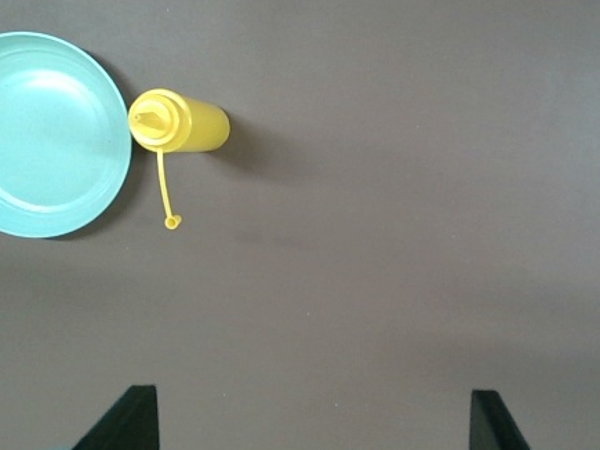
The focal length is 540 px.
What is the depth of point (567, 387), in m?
0.563
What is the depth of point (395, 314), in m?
0.555
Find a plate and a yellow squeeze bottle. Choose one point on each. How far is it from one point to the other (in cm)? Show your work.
Plate: pixel (29, 142), depth ≈ 53.5 cm
Yellow squeeze bottle: pixel (171, 122), depth ≈ 39.0 cm
Offset in the image plane ≈ 19.4 cm
Depth offset = 53.5 − 39.0 = 14.5 cm
Total distance = √(offset in the image plane² + depth offset²) = √(19.4² + 14.5²) = 24.2 cm
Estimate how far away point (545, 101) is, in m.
0.528
